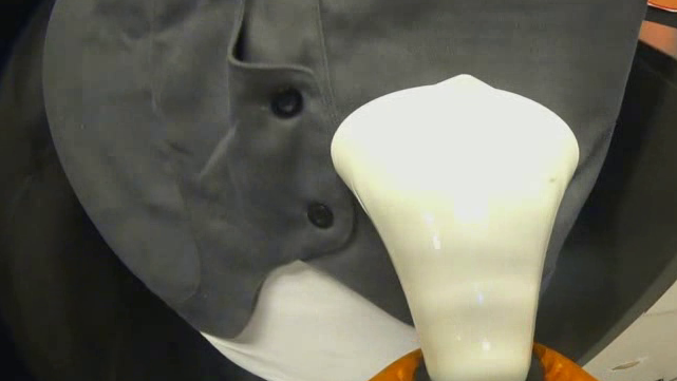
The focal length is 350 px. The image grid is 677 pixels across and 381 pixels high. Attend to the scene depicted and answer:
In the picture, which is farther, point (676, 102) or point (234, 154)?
point (234, 154)

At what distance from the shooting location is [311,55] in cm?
14.4

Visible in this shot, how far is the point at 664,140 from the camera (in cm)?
10.8

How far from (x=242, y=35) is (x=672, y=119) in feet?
0.700

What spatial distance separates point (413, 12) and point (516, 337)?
0.146 metres

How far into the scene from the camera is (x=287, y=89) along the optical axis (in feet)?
0.507

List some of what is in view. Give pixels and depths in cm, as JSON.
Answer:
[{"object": "button", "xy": [287, 101], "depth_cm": 15.9}, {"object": "steamer", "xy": [458, 240], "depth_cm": 10.5}]

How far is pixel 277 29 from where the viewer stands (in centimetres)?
14.5

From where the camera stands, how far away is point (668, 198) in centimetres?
10.8

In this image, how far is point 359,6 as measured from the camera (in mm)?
127

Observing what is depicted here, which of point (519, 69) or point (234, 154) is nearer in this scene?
point (519, 69)

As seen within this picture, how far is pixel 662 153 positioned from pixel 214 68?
9.19 inches

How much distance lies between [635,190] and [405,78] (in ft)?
0.465

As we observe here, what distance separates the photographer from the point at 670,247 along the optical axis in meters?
0.107

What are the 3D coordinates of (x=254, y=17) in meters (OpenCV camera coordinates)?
(-0.051, -0.093, 0.146)

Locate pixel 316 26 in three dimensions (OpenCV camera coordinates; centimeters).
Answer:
(-1.7, -8.0, 13.7)

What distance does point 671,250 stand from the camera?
0.106 m
